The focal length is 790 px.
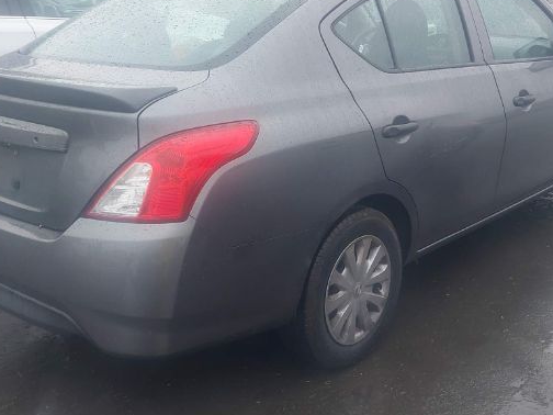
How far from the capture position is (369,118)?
10.8 ft

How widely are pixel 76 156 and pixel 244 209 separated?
0.61 meters

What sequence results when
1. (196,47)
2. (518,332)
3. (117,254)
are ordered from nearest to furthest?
(117,254) → (196,47) → (518,332)

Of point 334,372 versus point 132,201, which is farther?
point 334,372

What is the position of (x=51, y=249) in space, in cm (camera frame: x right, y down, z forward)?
(-79, 15, 276)

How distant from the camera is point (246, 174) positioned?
2.77 metres

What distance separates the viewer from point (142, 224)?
2631 mm

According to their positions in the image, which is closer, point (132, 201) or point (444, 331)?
point (132, 201)

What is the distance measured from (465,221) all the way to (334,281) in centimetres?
110

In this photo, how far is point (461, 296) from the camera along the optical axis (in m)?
4.24

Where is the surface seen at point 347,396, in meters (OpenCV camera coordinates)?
(0.29, 0.78, 3.26)

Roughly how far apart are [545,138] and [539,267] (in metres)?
0.74

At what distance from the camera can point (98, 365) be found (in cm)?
347

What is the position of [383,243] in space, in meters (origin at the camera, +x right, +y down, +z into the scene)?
(0.46, 0.15, 3.46)

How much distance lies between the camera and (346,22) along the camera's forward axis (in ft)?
11.1

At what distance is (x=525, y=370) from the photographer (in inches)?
137

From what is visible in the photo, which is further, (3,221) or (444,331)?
(444,331)

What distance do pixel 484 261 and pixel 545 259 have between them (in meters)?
0.37

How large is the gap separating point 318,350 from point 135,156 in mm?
1177

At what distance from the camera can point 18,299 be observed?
2.95m

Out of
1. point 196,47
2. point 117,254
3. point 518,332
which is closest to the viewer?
point 117,254

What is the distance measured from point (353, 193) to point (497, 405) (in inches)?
40.7

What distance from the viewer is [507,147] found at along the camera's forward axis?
164 inches
